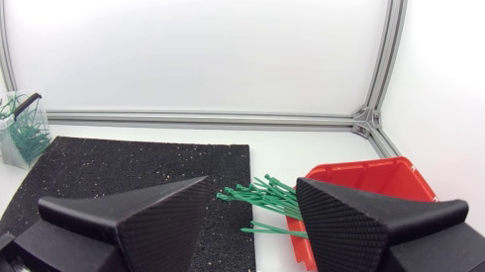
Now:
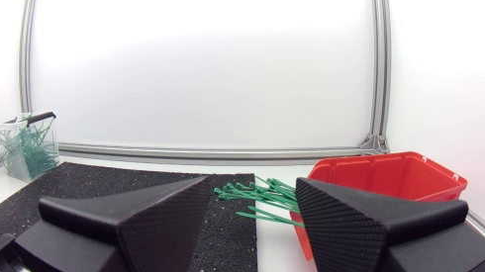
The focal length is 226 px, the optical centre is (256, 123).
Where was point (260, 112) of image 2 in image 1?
[257, 76]
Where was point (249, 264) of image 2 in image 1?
[249, 255]
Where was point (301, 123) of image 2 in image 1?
[298, 89]
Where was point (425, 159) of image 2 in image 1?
[413, 169]
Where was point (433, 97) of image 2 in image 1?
[436, 98]
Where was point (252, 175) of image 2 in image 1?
[247, 147]
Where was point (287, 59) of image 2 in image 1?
[290, 24]
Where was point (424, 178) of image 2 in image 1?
[408, 186]
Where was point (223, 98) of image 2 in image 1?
[217, 61]
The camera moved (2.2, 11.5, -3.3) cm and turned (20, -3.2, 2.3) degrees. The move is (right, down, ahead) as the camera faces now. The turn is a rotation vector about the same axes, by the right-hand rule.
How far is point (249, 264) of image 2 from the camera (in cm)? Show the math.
Match in image 1: (249, 255)
Lens distortion: too large to triangulate
Depth ~ 25.1 cm
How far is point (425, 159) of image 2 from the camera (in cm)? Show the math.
Match in image 1: (413, 169)
Lens distortion: too large to triangulate
Depth ~ 29.8 cm
